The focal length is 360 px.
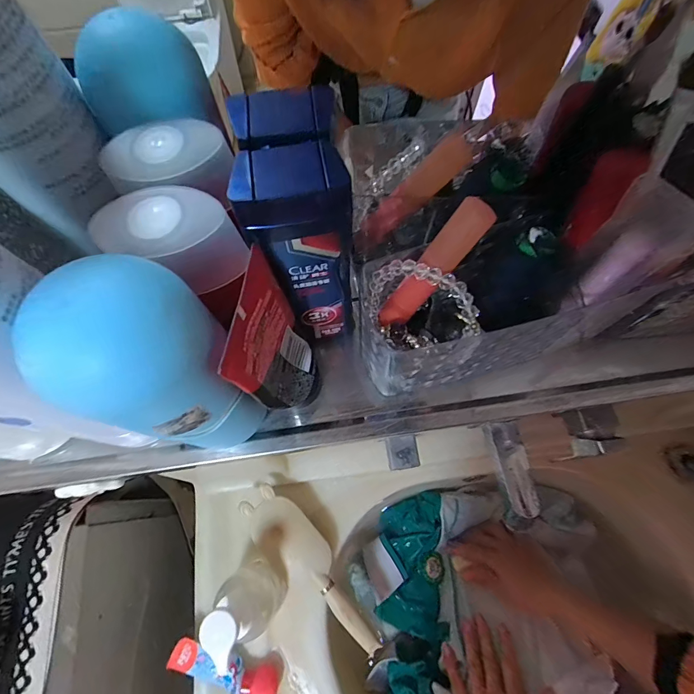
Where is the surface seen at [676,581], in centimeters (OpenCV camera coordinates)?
(45.9, 32.6, 50.5)

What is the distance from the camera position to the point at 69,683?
335 mm

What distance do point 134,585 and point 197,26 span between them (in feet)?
7.047

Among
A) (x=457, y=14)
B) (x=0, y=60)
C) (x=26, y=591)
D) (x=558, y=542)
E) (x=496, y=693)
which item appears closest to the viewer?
(x=0, y=60)

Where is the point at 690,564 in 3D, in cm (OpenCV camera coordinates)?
(47.0, 29.8, 49.6)

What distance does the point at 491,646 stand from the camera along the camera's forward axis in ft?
1.526

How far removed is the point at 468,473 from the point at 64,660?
1.611 ft

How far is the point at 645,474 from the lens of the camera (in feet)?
1.727

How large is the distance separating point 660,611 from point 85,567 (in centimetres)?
74.1

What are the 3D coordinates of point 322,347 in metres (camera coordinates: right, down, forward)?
(-0.016, 0.000, 0.232)

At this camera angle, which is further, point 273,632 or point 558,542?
point 558,542

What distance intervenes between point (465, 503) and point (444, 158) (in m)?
0.537

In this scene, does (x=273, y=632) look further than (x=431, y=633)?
No

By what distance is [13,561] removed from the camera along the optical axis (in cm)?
34.4

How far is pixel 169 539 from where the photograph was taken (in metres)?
0.559

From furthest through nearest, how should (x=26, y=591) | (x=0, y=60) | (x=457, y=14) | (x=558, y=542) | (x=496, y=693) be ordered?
(x=558, y=542), (x=457, y=14), (x=496, y=693), (x=26, y=591), (x=0, y=60)

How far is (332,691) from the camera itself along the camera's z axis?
0.450m

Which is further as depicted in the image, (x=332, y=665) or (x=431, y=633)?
(x=431, y=633)

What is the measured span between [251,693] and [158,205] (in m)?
0.539

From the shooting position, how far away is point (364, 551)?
565 mm

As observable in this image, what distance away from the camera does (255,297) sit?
0.476 ft

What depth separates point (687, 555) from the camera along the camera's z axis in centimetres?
49.9

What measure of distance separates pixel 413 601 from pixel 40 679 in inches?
17.04
